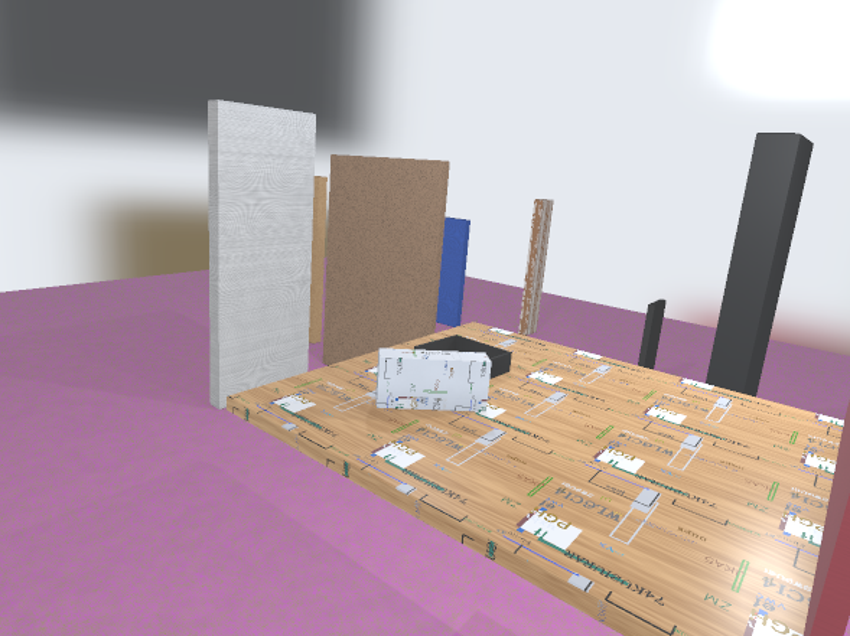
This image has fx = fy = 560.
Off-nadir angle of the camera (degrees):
75
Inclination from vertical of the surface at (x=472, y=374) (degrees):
0
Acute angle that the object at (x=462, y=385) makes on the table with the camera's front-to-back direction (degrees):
82
